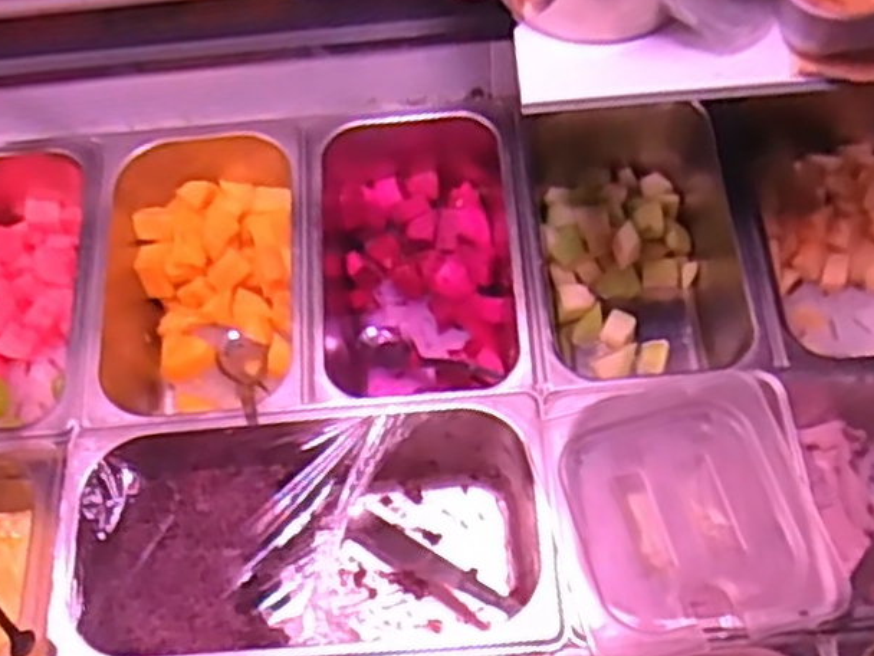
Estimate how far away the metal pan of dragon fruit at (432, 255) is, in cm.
75.2
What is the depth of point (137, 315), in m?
0.708
